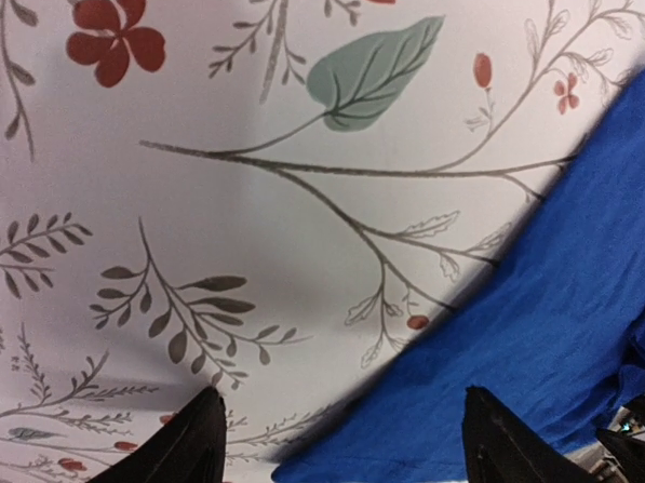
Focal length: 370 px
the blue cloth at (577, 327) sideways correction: right: 4.3 in
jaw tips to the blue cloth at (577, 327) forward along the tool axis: 1.8 in
